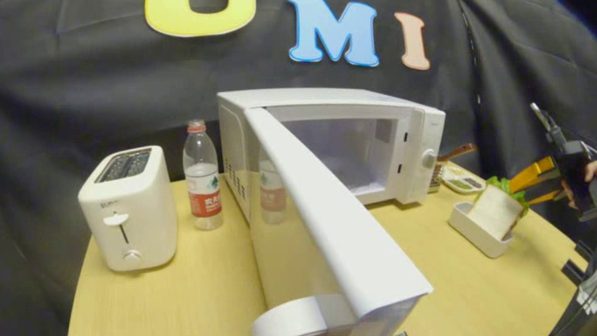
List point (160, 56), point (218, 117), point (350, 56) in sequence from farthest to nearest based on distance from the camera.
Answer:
point (350, 56) > point (218, 117) > point (160, 56)

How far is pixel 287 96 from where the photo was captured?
49.1 cm

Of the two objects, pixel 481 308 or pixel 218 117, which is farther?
pixel 218 117

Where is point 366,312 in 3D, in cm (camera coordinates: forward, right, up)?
(8.4, 2.7, -5.7)

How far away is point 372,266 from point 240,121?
36.4cm

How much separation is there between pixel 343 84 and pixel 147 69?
0.59m

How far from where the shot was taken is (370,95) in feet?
2.12

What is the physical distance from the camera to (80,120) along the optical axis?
517mm

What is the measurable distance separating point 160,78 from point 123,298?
0.57 m

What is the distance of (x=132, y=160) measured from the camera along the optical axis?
1.414 ft

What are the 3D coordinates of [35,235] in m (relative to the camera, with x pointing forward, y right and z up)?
(0.514, -0.771, -0.175)

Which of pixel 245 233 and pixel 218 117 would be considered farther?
pixel 218 117

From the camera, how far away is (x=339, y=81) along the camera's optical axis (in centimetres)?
87.4

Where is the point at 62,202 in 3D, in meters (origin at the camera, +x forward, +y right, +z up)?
(0.550, -0.643, -0.067)

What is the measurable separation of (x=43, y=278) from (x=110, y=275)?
453mm

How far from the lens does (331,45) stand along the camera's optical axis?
816 millimetres

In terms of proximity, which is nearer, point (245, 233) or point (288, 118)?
point (288, 118)

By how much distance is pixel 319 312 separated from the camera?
116mm

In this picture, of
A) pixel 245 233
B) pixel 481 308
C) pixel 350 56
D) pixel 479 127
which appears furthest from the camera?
pixel 479 127

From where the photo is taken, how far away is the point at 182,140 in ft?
2.23

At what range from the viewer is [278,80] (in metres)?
0.78

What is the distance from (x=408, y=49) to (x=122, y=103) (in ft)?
3.29

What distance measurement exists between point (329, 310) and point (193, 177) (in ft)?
1.37
